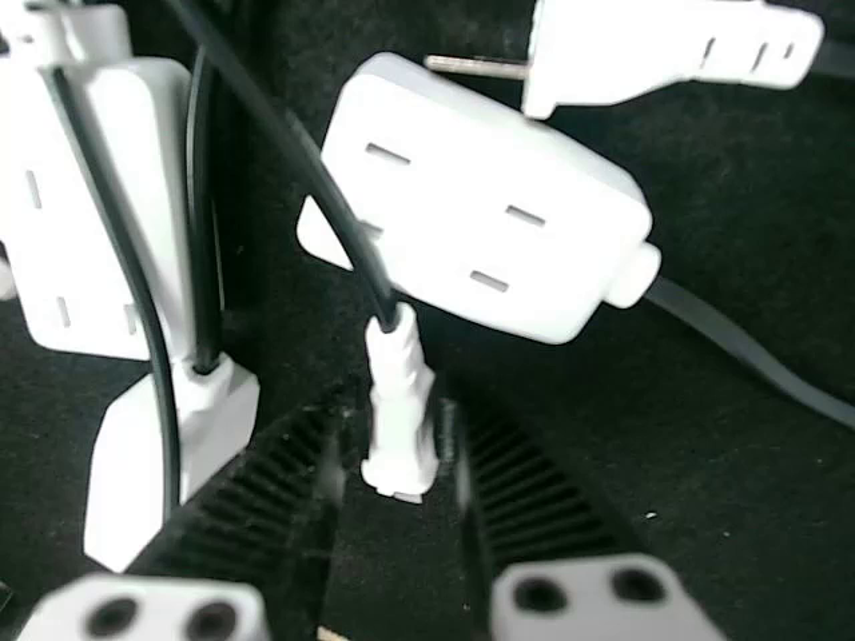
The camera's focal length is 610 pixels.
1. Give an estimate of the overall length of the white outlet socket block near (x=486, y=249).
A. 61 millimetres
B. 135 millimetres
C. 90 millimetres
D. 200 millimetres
A.
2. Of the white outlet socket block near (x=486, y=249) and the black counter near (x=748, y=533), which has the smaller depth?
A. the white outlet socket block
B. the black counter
A.
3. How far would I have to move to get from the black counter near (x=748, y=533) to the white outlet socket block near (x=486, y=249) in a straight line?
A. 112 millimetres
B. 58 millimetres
A.
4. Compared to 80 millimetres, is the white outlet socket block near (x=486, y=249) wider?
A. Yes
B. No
B.
